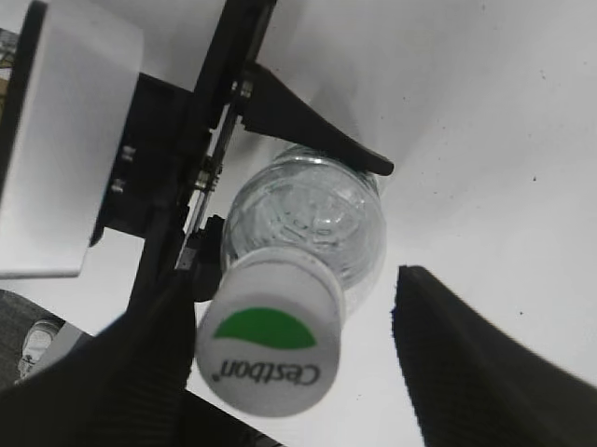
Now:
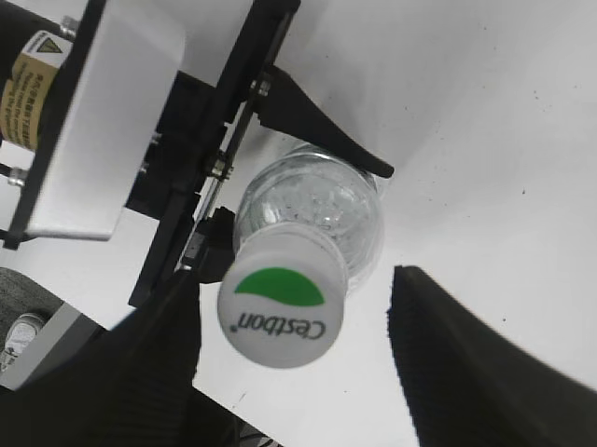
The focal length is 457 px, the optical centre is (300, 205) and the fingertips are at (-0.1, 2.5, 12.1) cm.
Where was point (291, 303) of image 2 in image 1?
[279, 346]
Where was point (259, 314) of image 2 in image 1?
[243, 360]
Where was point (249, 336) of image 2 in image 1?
[234, 385]
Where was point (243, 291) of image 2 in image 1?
[224, 336]
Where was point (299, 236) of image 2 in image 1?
[286, 263]
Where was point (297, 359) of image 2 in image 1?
[290, 408]
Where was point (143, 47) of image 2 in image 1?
[91, 59]
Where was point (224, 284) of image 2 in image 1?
[202, 328]
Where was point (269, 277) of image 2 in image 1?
[251, 319]
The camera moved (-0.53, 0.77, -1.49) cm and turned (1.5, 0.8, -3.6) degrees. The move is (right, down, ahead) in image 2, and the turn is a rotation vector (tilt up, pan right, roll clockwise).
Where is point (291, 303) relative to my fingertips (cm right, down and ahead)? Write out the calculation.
Same point in image 1: (279, 346)
Lens distortion: small
Corrected for the turn = (279, 346) rotated by (-1.5, -0.8, 3.6) degrees = (263, 358)
Disparity in y = 358 − 303 = 55 px
Pixels from centre = 358 − 205 = 153 px
Depth = (focal length × move down − pixels from centre × move ahead) / disparity = (457 × 0.77 − 153 × (-1.49)) / 55 = (351.89 − (-227.97)) / 55 = 579.86 / 55 = 10.5 cm
Right of the camera = (x − centre x) × depth / focal length = (291 − 300) × 10.5 / 457 = -0.2 cm
Down from the camera = (y − centre y) × depth / focal length = (303 − 205) × 10.5 / 457 = 2.3 cm
Offset = (right, down, depth) − fingertips = (-0.2, 2.3, 10.5) − (-0.1, 2.5, 12.1) = (-0.1, -0.2, -1.6) cm
Between the fingers? yes
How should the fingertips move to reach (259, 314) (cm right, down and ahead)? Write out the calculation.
Same point in image 1: (243, 360)
Lens distortion: small
Corrected for the turn = (243, 360) rotated by (-1.5, -0.8, 3.6) degrees = (226, 370)
Disparity in y = 370 − 314 = 56 px
Pixels from centre = 370 − 205 = 165 px
Depth = (focal length × move down − pixels from centre × move ahead) / disparity = (457 × 0.77 − 165 × (-1.49)) / 56 = (351.89 − (-245.85)) / 56 = 597.74 / 56 = 10.7 cm
Right of the camera = (x − centre x) × depth / focal length = (259 − 300) × 10.7 / 457 = -1.0 cm
Down from the camera = (y − centre y) × depth / focal length = (314 − 205) × 10.7 / 457 = 2.6 cm
Offset = (right, down, depth) − fingertips = (-1.0, 2.6, 10.7) − (-0.1, 2.5, 12.1) = (-0.9, 0.1, -1.4) cm
Between the fingers? yes
